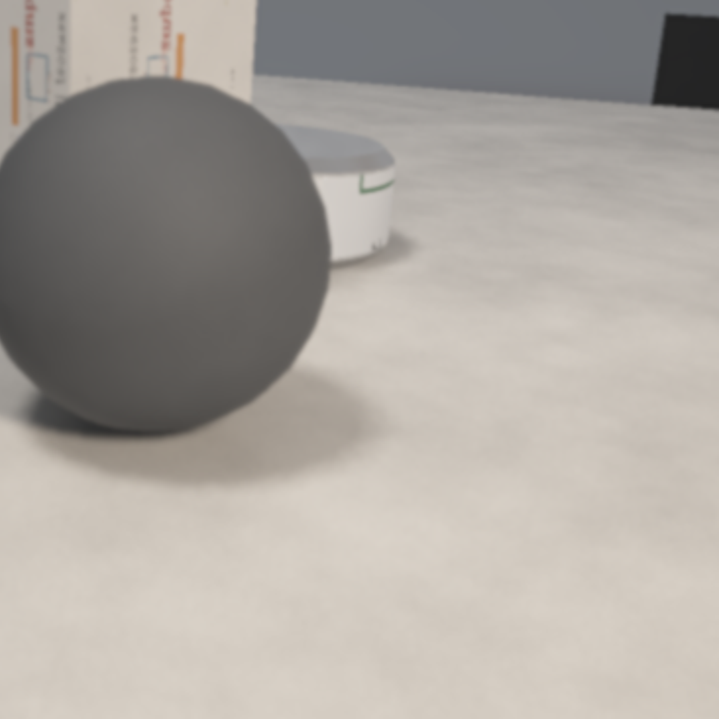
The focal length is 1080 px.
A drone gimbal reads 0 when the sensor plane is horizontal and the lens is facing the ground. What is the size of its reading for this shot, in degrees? 71
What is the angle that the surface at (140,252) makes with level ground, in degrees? 77
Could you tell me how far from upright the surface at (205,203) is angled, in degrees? 27
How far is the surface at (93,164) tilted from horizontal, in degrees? 50
